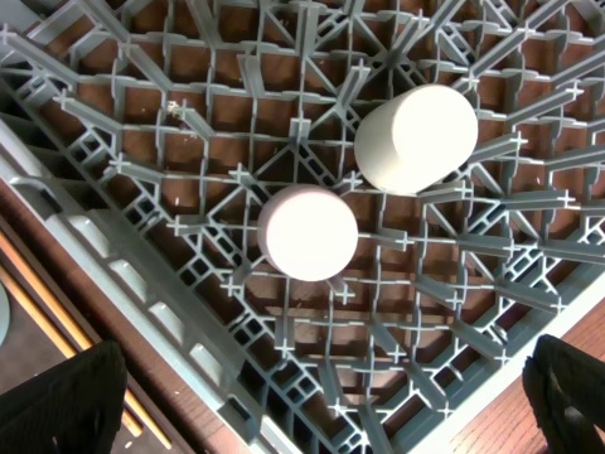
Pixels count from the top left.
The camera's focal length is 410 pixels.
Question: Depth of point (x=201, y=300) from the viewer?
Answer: It's roughly 13.6 in from the lens.

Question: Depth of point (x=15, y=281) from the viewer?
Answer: It's roughly 13.7 in from the lens.

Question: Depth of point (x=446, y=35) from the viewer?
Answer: It's roughly 13.3 in from the lens.

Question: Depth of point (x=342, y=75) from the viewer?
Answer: It's roughly 13.6 in from the lens.

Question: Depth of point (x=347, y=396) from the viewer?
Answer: It's roughly 14.3 in from the lens.

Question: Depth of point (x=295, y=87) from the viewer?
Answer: It's roughly 13.7 in from the lens.

